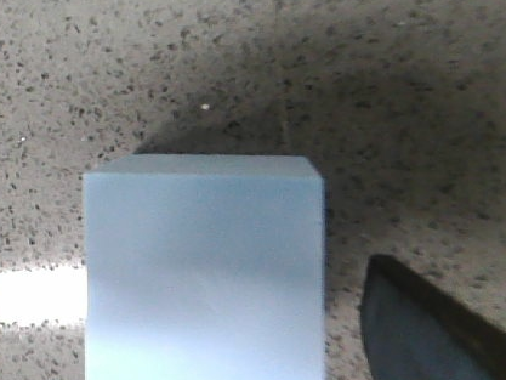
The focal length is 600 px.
From the tips of the fingers, how far is it to the smoother blue block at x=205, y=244 in cm?
3.4 cm
